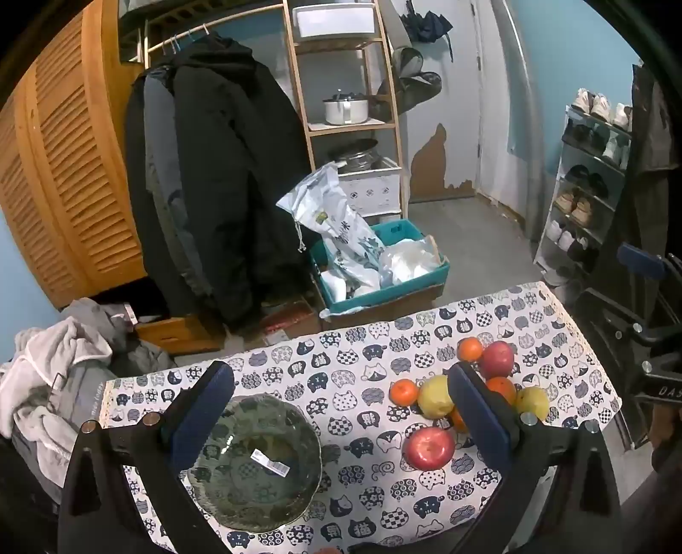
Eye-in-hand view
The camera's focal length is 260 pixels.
depth excess of the spot at pixel (449, 81) over the cat-print tablecloth at pixel (341, 367) - 0.72 m.
the spot at pixel (494, 173) z-depth - 1.54 m.
